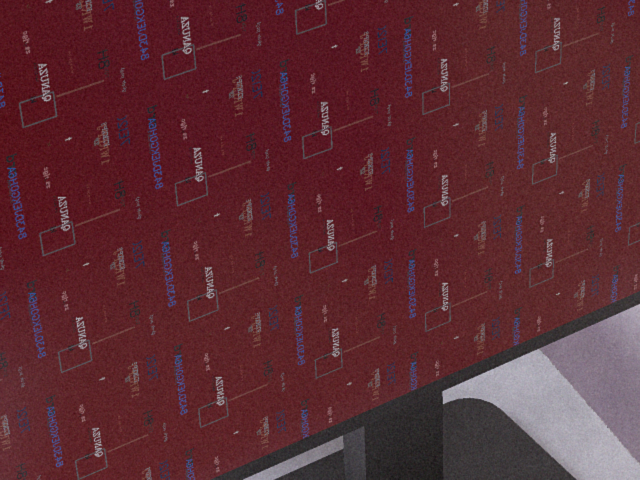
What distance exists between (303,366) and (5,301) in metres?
0.197

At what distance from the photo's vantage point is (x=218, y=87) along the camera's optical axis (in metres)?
0.933

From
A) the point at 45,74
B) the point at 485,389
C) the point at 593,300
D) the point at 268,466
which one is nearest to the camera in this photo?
the point at 45,74

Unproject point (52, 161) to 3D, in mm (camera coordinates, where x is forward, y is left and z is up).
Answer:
(902, 124, 36)

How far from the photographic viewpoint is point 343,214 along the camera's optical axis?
101.9 centimetres

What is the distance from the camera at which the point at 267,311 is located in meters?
1.025

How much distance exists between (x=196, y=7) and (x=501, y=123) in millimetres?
218

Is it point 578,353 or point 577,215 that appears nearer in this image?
point 577,215

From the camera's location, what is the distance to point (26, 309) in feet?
3.076

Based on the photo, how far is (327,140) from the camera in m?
0.987

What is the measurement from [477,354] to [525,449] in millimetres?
131

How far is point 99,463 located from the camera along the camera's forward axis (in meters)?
1.015

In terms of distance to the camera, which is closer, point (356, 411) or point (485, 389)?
point (356, 411)

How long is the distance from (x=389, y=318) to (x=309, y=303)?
0.060m

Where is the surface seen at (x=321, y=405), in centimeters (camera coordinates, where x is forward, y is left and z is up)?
(108.3, -0.1, -9.2)

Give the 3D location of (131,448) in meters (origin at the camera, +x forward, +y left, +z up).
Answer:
(1.021, 0.099, -0.110)

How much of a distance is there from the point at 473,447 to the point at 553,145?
24.9 cm

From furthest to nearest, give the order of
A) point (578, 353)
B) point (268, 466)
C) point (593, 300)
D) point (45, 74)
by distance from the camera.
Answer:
point (578, 353) > point (593, 300) > point (268, 466) > point (45, 74)

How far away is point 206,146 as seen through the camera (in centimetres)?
94.7

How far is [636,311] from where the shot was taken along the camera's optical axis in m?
1.602

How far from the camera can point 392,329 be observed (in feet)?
3.555

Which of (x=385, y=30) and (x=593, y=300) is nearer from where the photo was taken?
(x=385, y=30)

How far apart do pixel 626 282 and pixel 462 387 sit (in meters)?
0.176
